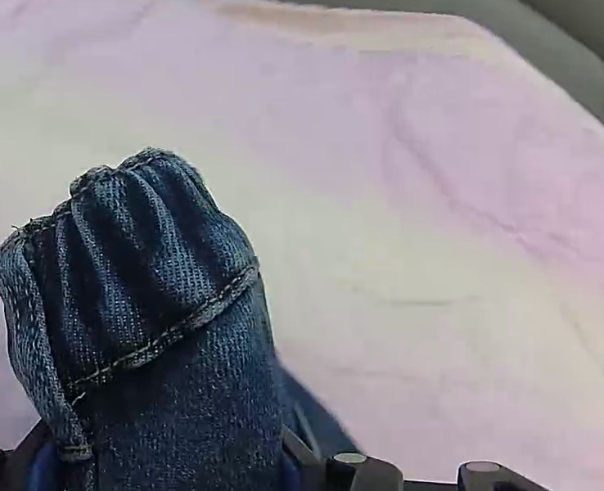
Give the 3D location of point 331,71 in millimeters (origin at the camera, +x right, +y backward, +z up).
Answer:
(47, -839, 242)

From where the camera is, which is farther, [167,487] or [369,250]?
[369,250]

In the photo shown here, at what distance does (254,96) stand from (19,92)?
271 millimetres

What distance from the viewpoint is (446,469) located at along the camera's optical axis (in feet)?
1.300

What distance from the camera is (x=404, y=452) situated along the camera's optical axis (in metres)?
0.386

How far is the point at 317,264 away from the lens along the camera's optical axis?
1.630 feet

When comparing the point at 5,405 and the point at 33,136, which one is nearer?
the point at 5,405

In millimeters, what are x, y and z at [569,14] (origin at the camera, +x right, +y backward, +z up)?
(654, -1306, 548)

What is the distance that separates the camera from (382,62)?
38.52 inches

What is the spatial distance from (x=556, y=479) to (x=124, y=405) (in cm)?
44.3

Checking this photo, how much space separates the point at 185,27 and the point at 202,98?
156 mm

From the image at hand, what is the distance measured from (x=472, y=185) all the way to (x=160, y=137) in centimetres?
46.1

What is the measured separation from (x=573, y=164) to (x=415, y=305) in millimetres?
681

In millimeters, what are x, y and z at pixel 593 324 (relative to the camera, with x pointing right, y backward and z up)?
(377, -723, -92)

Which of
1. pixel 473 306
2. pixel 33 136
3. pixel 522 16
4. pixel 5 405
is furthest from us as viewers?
pixel 522 16

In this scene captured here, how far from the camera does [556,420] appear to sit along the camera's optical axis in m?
0.519

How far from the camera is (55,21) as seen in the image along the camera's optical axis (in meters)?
0.582

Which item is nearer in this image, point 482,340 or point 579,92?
point 482,340

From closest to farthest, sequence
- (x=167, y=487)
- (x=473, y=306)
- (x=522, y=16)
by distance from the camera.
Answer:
(x=167, y=487), (x=473, y=306), (x=522, y=16)

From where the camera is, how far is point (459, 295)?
58.3 cm

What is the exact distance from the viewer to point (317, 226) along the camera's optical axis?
1.777 feet

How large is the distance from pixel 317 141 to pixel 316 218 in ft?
0.477

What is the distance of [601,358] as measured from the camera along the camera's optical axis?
668mm
